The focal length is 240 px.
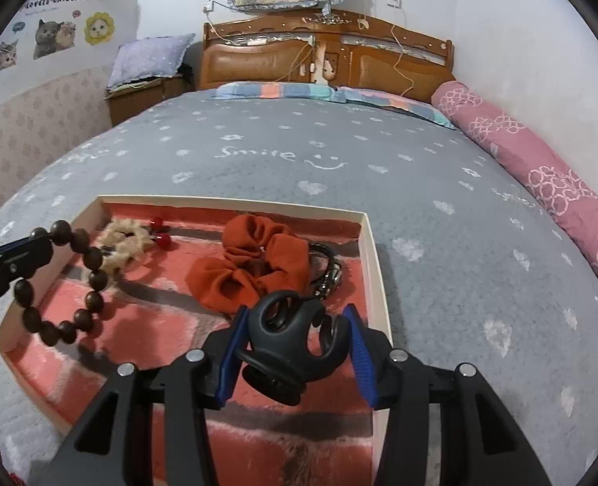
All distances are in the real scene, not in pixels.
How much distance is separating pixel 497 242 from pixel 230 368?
369 millimetres

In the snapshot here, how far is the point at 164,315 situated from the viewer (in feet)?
0.53

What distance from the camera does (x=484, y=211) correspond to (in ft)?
1.09

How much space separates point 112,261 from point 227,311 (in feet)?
0.43

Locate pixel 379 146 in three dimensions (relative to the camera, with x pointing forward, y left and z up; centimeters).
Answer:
(53.0, -19.4, 23.1)

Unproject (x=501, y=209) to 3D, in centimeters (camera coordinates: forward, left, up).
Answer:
(34.6, -39.3, 6.5)

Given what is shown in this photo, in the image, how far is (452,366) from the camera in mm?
142

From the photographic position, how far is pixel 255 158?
0.41 meters

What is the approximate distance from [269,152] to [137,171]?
25.7cm

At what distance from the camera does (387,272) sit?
22.0cm

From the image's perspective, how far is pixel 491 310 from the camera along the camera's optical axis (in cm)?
17.9

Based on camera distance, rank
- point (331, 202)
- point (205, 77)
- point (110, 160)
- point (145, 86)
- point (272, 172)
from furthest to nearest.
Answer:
1. point (205, 77)
2. point (145, 86)
3. point (110, 160)
4. point (272, 172)
5. point (331, 202)

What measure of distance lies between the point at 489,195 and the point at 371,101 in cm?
90.5

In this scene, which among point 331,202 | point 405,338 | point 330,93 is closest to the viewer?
point 405,338

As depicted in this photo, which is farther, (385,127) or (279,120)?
(385,127)

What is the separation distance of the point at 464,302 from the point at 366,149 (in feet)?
1.34

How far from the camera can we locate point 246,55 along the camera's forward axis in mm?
1239

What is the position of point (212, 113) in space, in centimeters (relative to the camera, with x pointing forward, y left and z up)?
(75.4, 31.0, 47.1)

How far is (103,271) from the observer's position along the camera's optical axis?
16.0 centimetres

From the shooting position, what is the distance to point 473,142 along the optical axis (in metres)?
0.84

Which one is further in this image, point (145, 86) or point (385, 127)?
point (145, 86)

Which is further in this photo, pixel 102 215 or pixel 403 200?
pixel 403 200

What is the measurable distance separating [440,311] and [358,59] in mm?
1624
